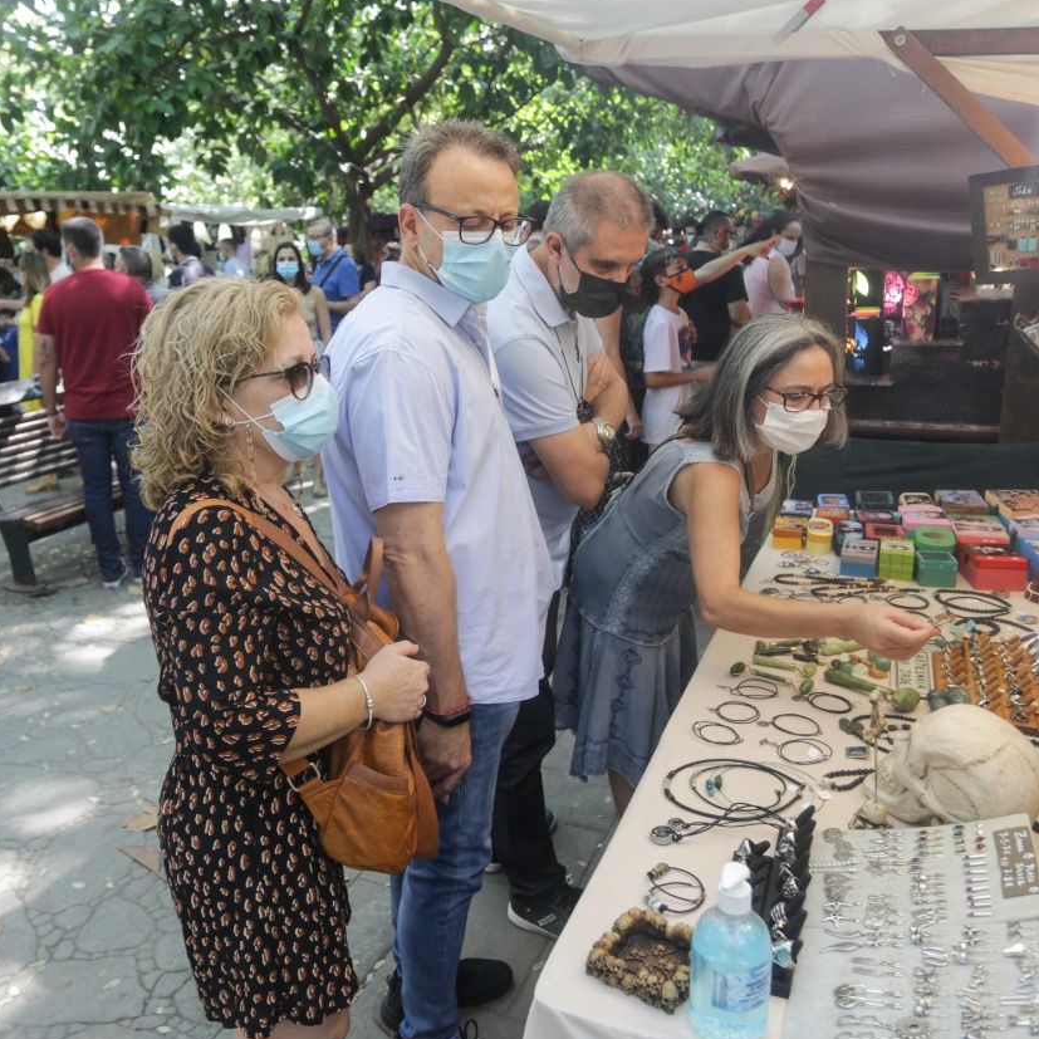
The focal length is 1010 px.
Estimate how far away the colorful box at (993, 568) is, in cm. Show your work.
Opposite edges: (959, 569), (1028, 569)
Actual size ≈ 20.4 cm
Size in the image = 1028 - 959 = 69 px
Distance from the camera = focal length * actual size / size in the image = 1010 * 20.4 / 69 = 298.6 cm
